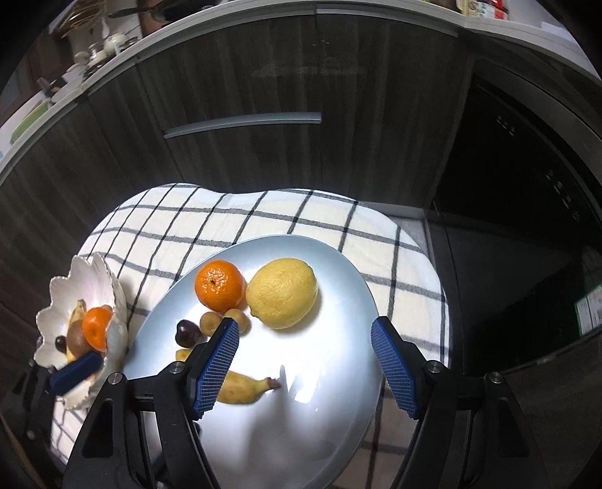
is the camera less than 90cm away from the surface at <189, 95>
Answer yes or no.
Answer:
yes
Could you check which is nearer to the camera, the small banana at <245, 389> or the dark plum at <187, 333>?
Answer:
the small banana
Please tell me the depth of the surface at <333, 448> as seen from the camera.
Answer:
approx. 13.5cm
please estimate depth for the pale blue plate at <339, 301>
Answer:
approx. 20.8cm
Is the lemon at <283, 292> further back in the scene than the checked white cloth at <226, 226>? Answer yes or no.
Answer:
no
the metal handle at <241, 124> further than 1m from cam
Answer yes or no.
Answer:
no
